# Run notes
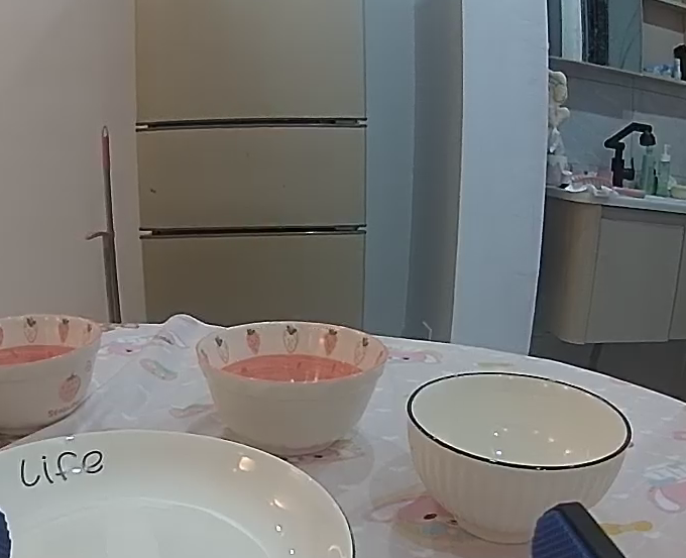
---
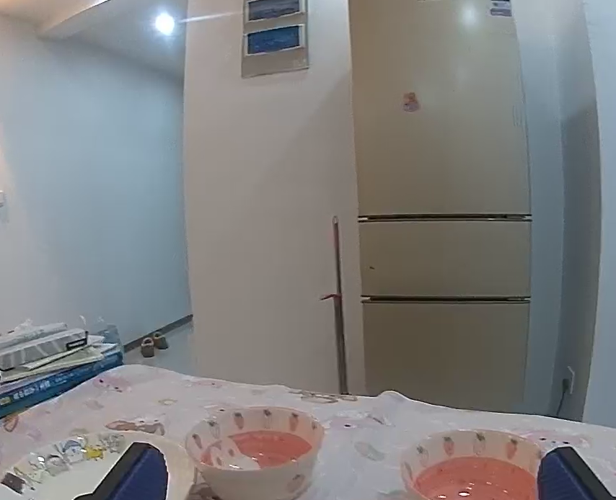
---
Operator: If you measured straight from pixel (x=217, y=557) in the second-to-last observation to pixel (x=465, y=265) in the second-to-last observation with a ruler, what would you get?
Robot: Pixel (x=217, y=557) in the second-to-last observation and pixel (x=465, y=265) in the second-to-last observation are 138 cm apart.
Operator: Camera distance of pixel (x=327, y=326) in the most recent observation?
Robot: The photo places pixel (x=327, y=326) in the most recent observation at a depth of 188 cm.
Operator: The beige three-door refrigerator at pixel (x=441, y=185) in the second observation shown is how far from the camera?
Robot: From the lens, the beige three-door refrigerator at pixel (x=441, y=185) in the second observation shown is about 126 cm away.
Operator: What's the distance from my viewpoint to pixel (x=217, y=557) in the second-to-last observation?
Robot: In camera coordinates, pixel (x=217, y=557) in the second-to-last observation has a depth of 26 cm.
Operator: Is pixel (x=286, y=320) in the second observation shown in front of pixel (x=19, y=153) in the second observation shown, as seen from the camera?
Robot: yep
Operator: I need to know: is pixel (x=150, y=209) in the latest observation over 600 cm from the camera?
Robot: nope
